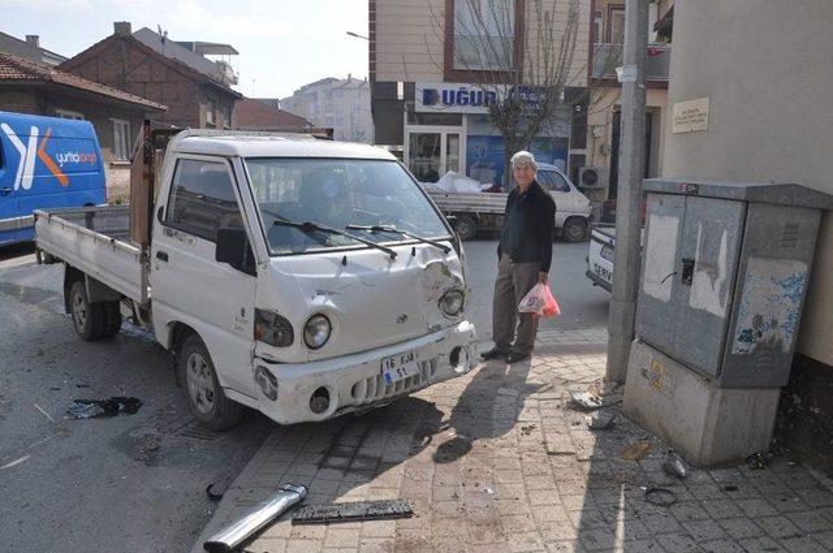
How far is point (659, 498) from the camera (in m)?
3.762
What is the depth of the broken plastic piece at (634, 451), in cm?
430.5
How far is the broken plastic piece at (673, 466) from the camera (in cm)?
401.0
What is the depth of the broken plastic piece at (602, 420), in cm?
472.3
